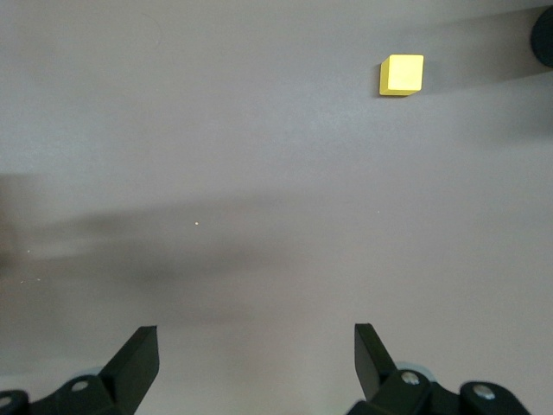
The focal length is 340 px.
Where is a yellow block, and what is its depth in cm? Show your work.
Location: (400, 69)
Endpoints: (380, 75), (422, 75)
Apparent span = 422 − 380 = 42 px
Actual span ≈ 6.0 cm
Distance from the camera = focal length × actual span ÷ apparent span = 340 × 6.0 ÷ 42 = 48.6 cm
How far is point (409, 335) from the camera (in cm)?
60.5
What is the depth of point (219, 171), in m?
0.566
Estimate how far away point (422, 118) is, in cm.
54.0
